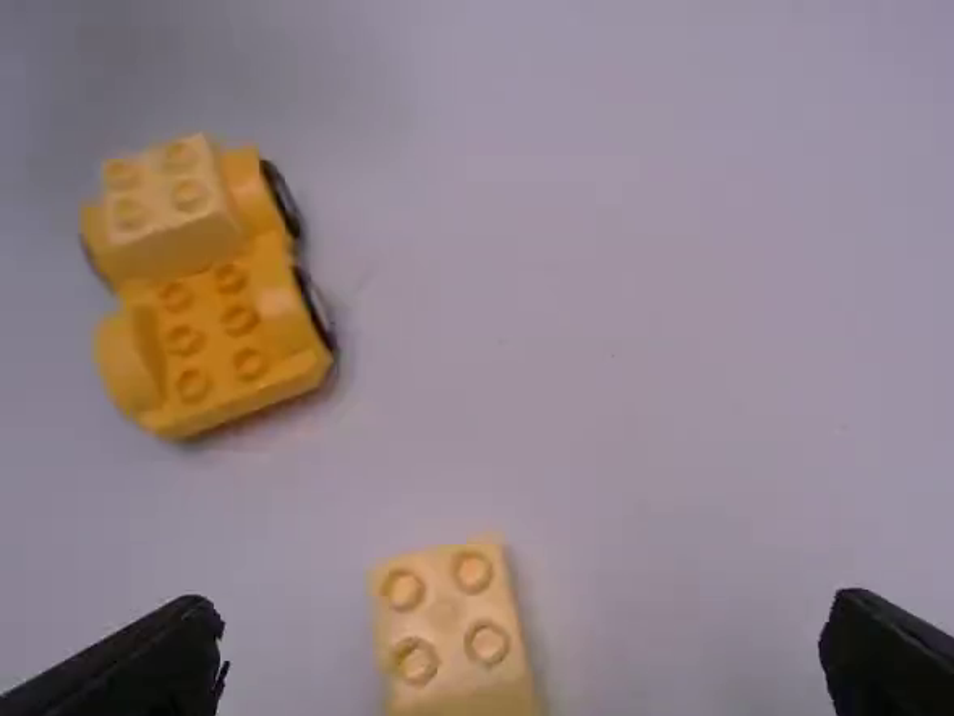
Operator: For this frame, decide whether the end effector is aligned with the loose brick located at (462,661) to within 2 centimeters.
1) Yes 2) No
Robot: 2
